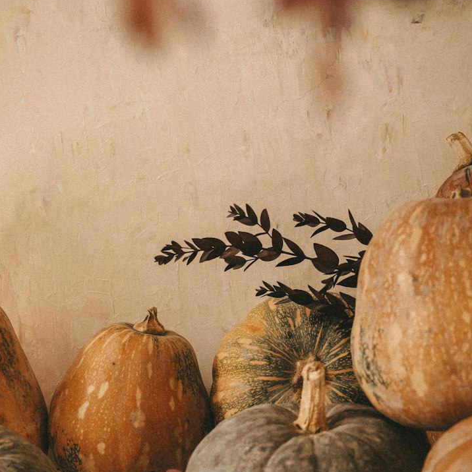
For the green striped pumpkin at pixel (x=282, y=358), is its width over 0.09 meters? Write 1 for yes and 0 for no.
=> 1
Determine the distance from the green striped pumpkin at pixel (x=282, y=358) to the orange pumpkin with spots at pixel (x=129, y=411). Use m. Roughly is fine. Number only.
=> 0.2
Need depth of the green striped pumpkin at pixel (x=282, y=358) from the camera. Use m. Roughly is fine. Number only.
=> 1.3
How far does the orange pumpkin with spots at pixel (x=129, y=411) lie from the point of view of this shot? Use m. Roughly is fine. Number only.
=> 1.3
